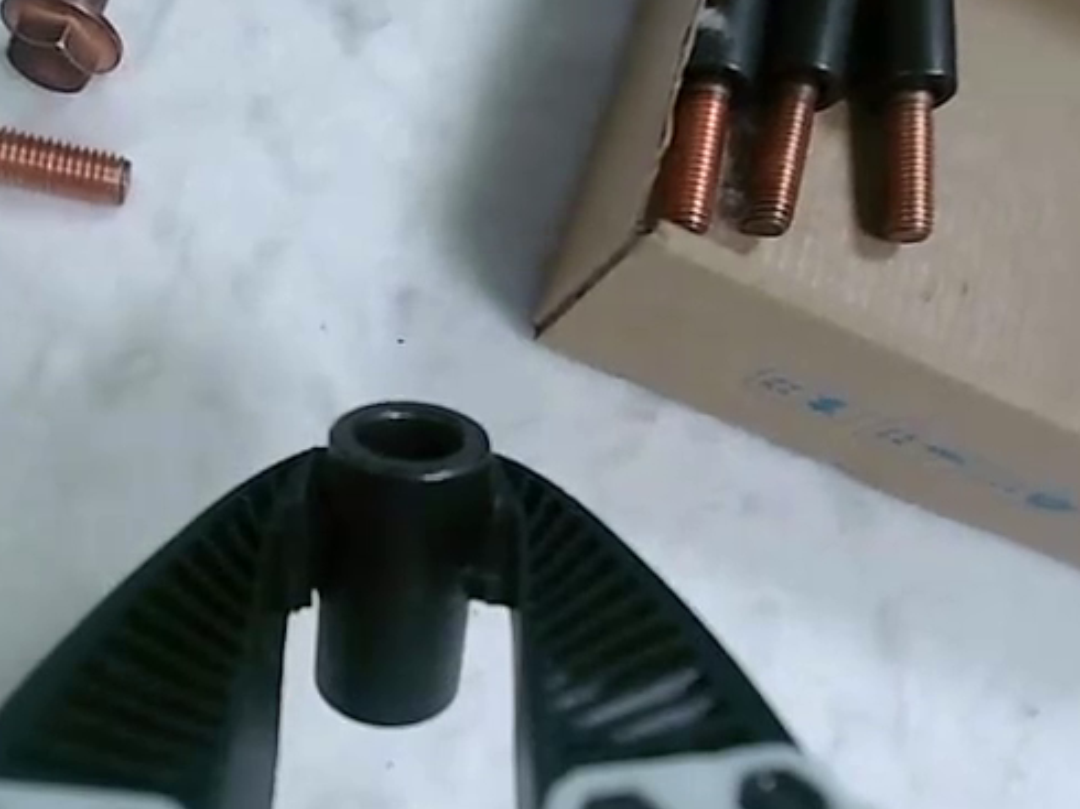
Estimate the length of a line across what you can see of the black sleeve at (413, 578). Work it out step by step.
True size ≈ 4.2 cm
Endpoints: (413, 402), (413, 724)
Size in pixels = 724 − 402 = 322 px
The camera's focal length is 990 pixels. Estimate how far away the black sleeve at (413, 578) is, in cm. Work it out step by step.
Distance = focal length × true size ÷ size in pixels = 990 × 4.2 ÷ 322 = 12.9 cm
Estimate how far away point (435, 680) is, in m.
0.129
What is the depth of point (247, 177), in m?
0.188
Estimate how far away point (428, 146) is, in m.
0.198
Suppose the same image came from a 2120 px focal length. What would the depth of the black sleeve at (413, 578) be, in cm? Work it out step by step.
Distance = focal length × true size ÷ size in pixels = 2120 × 4.2 ÷ 322 = 27.7 cm
